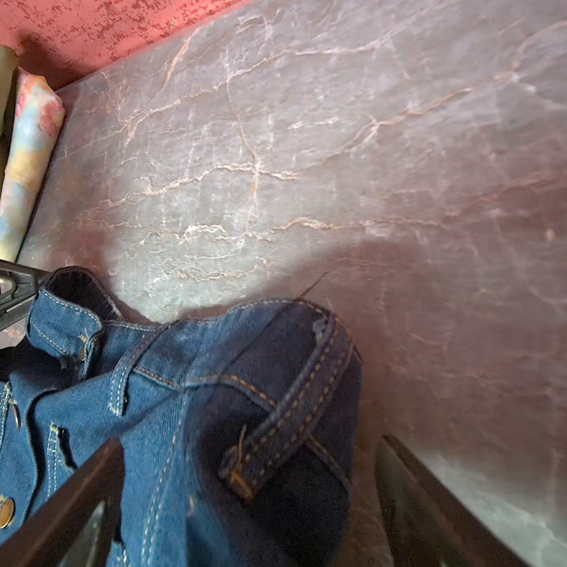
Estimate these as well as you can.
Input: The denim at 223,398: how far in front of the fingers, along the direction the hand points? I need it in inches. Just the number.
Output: 0.4
